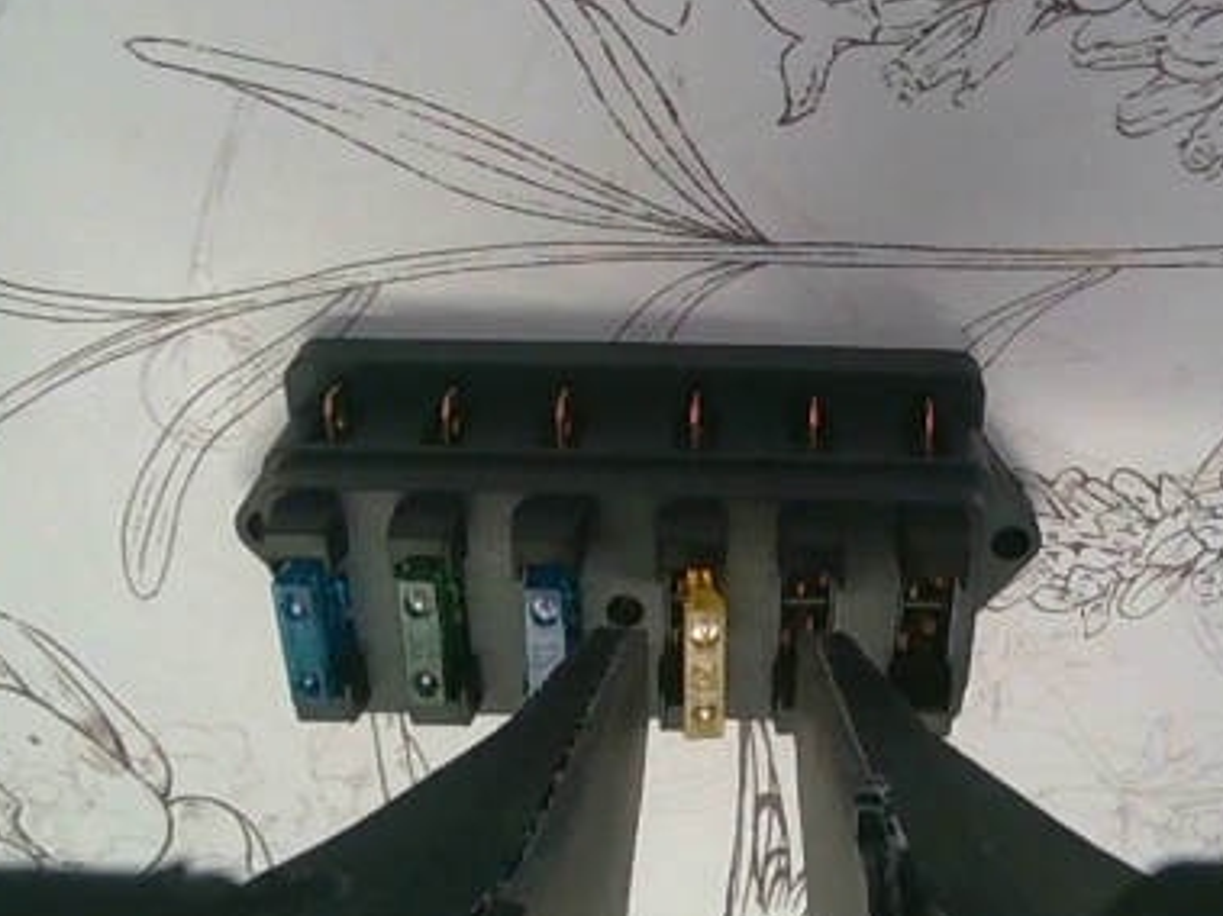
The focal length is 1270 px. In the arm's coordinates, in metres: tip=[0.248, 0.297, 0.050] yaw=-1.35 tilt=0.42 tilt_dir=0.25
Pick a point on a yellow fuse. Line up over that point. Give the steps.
Yellow fuse: at (705, 620)
Where the gripper would land: (696, 602)
Gap right in the picture ≈ 0.001 m
Gap up in the picture ≈ -0.002 m
Picture right, in the arm's axes = (cos(yaw), sin(yaw)) = (cos(-1.35), sin(-1.35)) = (0.219, -0.976)
Picture up, in the arm's axes = (-sin(yaw), cos(yaw)) = (0.976, 0.219)
Move = gap right · picture right + gap up · picture up = 0.001 · (0.219, -0.976) + (-0.002) · (0.976, 0.219) = (-0.002, -0.001) m
Goal = tip + move = (0.248, 0.297) + (-0.002, -0.001) = (0.246, 0.296) m
Distance to move = √((-0.002)² + (-0.001)²) = 0.002 m
Lined up to begin with (within 0.02 m)? 0.002 < 0.02, so yes
